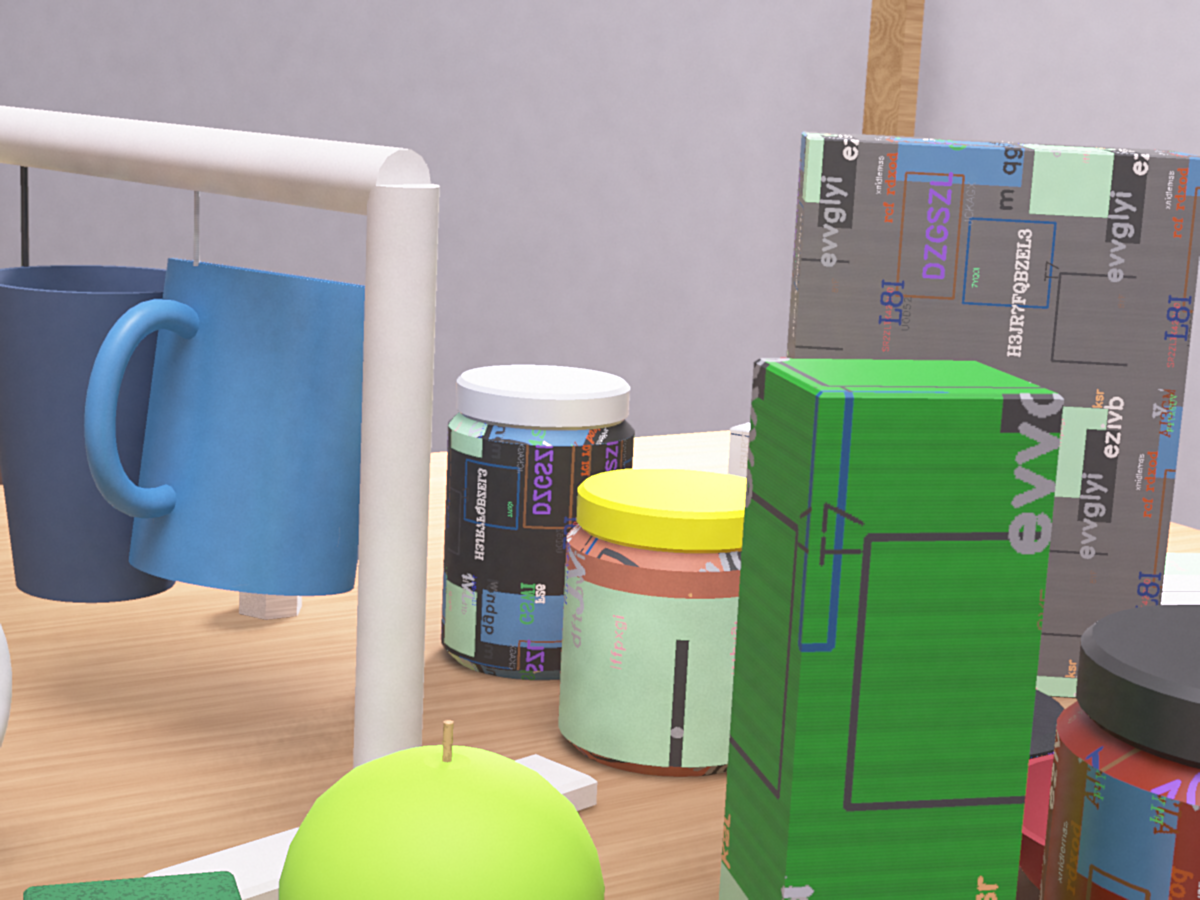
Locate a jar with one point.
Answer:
(521,507)

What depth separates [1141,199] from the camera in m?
0.762

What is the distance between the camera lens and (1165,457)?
0.781 metres

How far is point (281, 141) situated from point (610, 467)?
0.757 ft

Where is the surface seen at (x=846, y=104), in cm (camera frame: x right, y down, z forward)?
(44.7, -62.7, 353.9)

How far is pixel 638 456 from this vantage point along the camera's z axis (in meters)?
1.245

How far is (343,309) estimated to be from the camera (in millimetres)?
652

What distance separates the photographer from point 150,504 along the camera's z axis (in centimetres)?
64.4

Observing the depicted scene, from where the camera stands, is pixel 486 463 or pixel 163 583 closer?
pixel 163 583

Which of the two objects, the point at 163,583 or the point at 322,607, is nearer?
the point at 163,583

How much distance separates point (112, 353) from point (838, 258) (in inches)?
11.60

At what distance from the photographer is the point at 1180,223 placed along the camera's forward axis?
763mm

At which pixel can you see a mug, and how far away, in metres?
(240, 430), 0.645 metres

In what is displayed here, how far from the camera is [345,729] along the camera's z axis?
72.5 centimetres

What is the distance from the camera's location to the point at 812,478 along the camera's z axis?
324 mm

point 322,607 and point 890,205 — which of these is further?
point 322,607

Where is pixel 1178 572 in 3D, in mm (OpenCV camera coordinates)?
(267, 56, 899)

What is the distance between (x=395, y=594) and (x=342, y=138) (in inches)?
145.10

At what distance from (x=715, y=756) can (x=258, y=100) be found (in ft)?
12.394
